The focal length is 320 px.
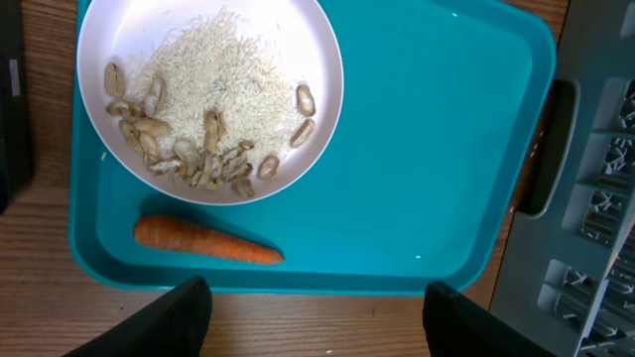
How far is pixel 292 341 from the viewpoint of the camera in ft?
1.134

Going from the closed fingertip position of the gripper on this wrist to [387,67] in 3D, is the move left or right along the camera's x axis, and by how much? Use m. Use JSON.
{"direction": "right", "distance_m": 0.063}

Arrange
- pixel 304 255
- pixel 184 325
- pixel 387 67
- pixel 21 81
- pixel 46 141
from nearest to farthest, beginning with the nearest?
pixel 184 325
pixel 21 81
pixel 46 141
pixel 387 67
pixel 304 255

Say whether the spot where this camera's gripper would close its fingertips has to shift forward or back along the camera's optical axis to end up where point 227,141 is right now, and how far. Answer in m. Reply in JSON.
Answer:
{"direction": "forward", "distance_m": 0.157}

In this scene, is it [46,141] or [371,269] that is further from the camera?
[371,269]

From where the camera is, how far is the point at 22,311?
0.260m

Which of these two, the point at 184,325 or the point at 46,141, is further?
the point at 46,141

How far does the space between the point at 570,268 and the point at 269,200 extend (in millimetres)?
310

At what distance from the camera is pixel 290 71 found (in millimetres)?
261

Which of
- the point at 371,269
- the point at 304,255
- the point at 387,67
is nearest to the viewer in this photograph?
the point at 387,67

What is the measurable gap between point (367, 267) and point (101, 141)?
0.269m

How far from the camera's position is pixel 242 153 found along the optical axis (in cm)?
26.1

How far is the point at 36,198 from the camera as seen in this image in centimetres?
24.1

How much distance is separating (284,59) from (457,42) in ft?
0.554

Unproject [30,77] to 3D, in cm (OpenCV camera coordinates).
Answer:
(-19.9, -7.1, 22.1)

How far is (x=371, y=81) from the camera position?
289 millimetres

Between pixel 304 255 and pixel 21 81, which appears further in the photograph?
pixel 304 255

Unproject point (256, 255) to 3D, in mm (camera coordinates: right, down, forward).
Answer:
(-55, 67, 287)

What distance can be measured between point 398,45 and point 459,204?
0.184m

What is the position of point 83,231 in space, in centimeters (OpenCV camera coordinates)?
(-18.1, 4.0, 24.6)

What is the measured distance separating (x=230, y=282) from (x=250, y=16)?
22.4 centimetres

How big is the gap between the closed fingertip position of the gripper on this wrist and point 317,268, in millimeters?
239

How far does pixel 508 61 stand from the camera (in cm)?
32.3

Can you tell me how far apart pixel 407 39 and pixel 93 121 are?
0.847 feet

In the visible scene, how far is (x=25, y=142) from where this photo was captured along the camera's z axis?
22.2 cm

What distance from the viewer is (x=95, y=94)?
0.219 metres

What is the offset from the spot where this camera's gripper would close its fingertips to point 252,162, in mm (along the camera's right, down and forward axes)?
(-54, -48, 174)
